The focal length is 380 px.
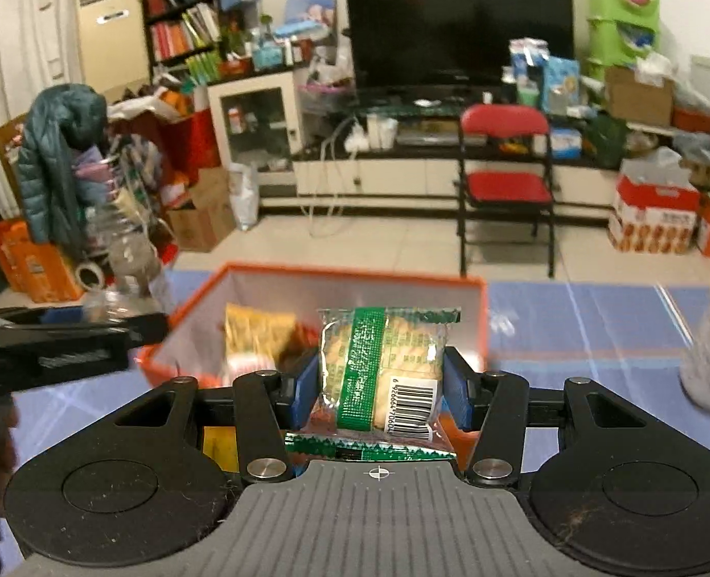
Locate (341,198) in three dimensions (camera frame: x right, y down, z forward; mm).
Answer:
(-59, -384, 1609)

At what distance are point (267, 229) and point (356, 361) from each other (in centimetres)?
162.3

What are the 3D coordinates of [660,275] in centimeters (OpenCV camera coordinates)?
(109.3, -3.1, 105.7)

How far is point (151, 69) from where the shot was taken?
6.056 feet

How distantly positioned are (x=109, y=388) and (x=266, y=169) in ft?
5.043

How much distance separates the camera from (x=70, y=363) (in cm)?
12.2

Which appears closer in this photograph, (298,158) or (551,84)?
(551,84)

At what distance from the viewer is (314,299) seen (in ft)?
1.351

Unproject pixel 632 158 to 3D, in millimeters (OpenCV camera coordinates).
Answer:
(1084, -504, 1156)

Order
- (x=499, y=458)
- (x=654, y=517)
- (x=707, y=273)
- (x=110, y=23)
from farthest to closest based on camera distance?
(x=110, y=23) → (x=707, y=273) → (x=499, y=458) → (x=654, y=517)

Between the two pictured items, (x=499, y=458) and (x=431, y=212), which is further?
(x=431, y=212)

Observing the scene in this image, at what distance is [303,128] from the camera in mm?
1612

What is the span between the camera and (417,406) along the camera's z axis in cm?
11.8

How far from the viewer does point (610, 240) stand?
1.259 metres

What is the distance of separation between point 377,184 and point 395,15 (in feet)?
2.606

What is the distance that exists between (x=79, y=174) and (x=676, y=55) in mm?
2730

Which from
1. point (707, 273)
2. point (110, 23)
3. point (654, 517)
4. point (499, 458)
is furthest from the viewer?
point (110, 23)

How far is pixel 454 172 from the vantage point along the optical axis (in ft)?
4.566

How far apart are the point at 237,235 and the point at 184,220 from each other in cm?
25.4

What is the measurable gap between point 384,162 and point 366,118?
0.218m

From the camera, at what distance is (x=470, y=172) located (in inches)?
52.33

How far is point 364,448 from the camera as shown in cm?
11.3

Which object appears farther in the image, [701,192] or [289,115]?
[289,115]
